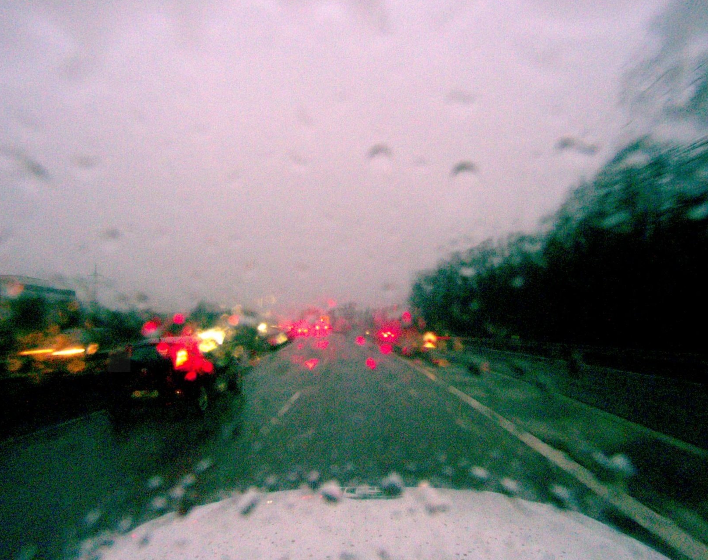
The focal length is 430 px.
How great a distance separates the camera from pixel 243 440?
5852 millimetres

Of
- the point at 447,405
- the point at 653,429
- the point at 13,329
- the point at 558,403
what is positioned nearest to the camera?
the point at 653,429

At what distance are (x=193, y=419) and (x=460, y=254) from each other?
16.2 metres

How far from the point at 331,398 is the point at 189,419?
303cm

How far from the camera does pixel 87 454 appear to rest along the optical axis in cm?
561

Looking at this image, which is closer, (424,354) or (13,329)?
(424,354)

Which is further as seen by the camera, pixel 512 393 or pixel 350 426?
pixel 512 393

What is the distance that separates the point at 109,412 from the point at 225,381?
126 inches

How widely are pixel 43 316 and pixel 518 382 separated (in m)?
29.9

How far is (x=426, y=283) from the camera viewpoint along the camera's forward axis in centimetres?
2111

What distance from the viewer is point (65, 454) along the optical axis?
565 cm

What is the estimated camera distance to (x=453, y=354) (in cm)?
2053

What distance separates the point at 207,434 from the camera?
604 centimetres

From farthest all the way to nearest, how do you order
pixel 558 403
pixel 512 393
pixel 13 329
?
pixel 13 329, pixel 512 393, pixel 558 403

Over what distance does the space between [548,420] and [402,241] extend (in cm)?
1534

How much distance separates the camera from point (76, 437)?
5789 millimetres

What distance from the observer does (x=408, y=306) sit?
2122cm

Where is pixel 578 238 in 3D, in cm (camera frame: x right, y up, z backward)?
(1809, 324, -3441)

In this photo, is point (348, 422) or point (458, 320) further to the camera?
point (458, 320)

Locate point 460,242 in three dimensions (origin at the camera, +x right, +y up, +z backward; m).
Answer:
(5.14, 1.75, -20.67)

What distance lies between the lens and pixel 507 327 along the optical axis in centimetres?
2886

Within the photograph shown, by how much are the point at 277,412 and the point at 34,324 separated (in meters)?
28.3

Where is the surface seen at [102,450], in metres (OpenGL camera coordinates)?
(-3.48, -2.33, -5.77)
